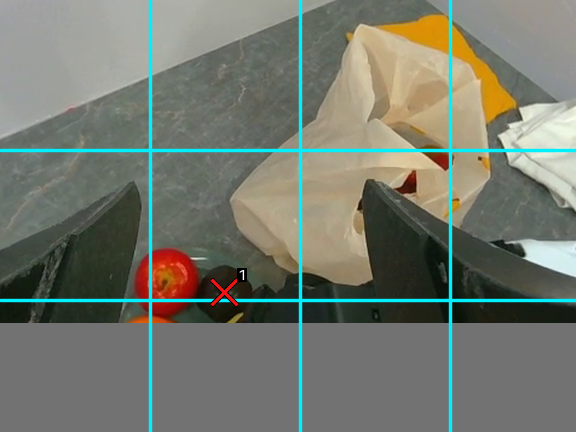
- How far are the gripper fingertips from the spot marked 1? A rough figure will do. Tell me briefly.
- It's 442 mm.
